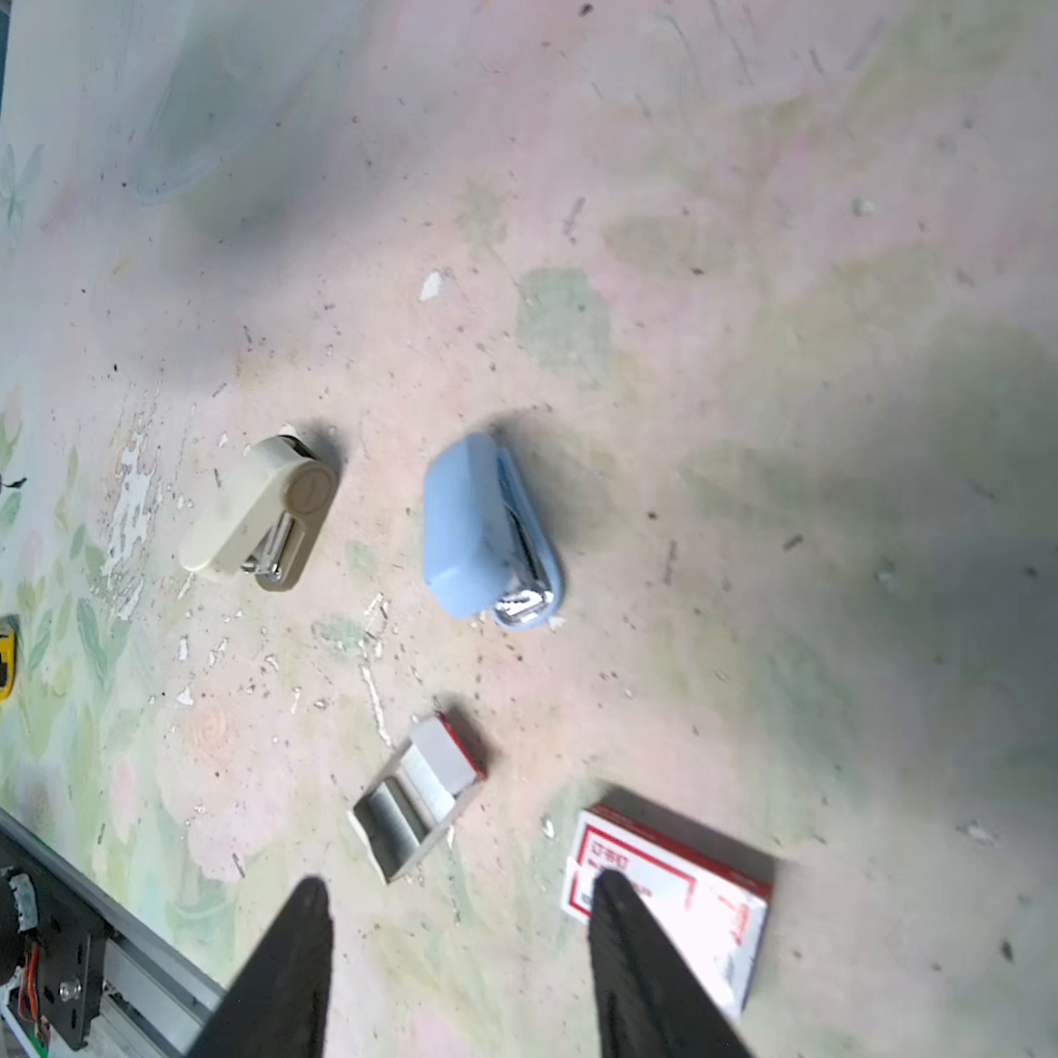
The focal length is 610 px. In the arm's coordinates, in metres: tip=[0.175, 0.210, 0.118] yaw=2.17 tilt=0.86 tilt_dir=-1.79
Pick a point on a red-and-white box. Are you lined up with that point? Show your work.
Red-and-white box: at (706, 901)
Spot straight below the gripper: (677, 777)
Error right in the picture ≈ 0.010 m
Error up in the picture ≈ -0.026 m
Picture right, in the arm's axes = (cos(yaw), sin(yaw)) = (cos(2.17), sin(2.17)) = (-0.564, 0.826)
Picture up, in the arm's axes = (-sin(yaw), cos(yaw)) = (-0.826, -0.564)
Move = error right · picture right + error up · picture up = 0.010 · (-0.564, 0.826) + (-0.026) · (-0.826, -0.564) = (0.016, 0.023) m
New position = tip + move = (0.175, 0.210) + (0.016, 0.023) = (0.191, 0.233) m
Distance to move = √(0.016² + 0.023²) = 0.028 m
Lined up (within 0.02 m)? 0.028 ≥ 0.02, so no
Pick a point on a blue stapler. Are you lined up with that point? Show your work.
Blue stapler: at (488, 553)
Spot straight below the gripper: (677, 777)
Error right in the picture ≈ -0.036 m
Error up in the picture ≈ 0.060 m
Picture right, in the arm's axes = (cos(yaw), sin(yaw)) = (cos(2.17), sin(2.17)) = (-0.564, 0.826)
Picture up, in the arm's axes = (-sin(yaw), cos(yaw)) = (-0.826, -0.564)
Move = error right · picture right + error up · picture up = -0.036 · (-0.564, 0.826) + 0.060 · (-0.826, -0.564) = (-0.029, -0.064) m
New position = tip + move = (0.175, 0.210) + (-0.029, -0.064) = (0.146, 0.146) m
Distance to move = √((-0.029)² + (-0.064)²) = 0.070 m
Lined up (within 0.02 m)? 0.070 ≥ 0.02, so no
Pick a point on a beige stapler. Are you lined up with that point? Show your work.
Beige stapler: at (258, 530)
Spot straight below the gripper: (677, 777)
Error right in the picture ≈ -0.158 m
Error up in the picture ≈ 0.079 m
Picture right, in the arm's axes = (cos(yaw), sin(yaw)) = (cos(2.17), sin(2.17)) = (-0.564, 0.826)
Picture up, in the arm's axes = (-sin(yaw), cos(yaw)) = (-0.826, -0.564)
Move = error right · picture right + error up · picture up = -0.158 · (-0.564, 0.826) + 0.079 · (-0.826, -0.564) = (0.024, -0.175) m
New position = tip + move = (0.175, 0.210) + (0.024, -0.175) = (0.199, 0.035) m
Distance to move = √(0.024² + (-0.175)²) = 0.177 m
Lined up (within 0.02 m)? 0.177 ≥ 0.02, so no
